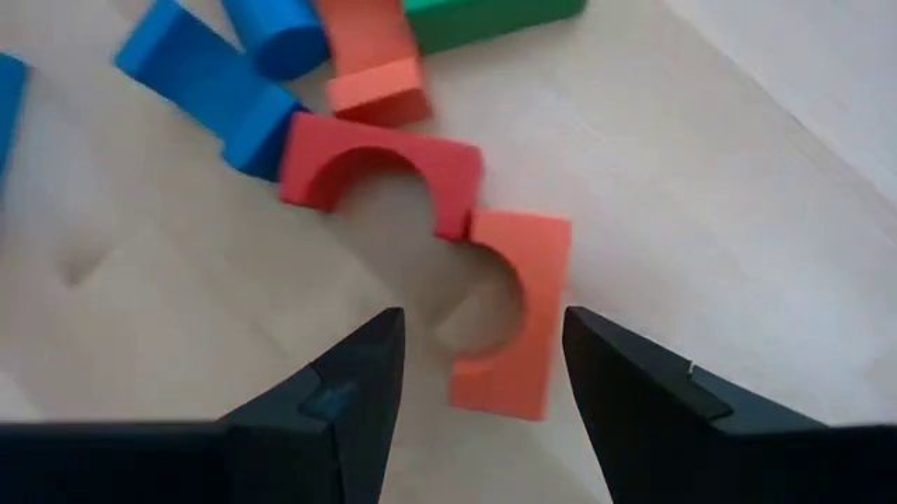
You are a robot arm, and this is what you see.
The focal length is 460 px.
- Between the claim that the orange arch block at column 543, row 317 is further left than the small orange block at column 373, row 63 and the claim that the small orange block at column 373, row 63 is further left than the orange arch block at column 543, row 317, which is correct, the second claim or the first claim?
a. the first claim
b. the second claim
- b
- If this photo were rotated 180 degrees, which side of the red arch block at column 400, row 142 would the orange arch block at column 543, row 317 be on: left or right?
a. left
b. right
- a
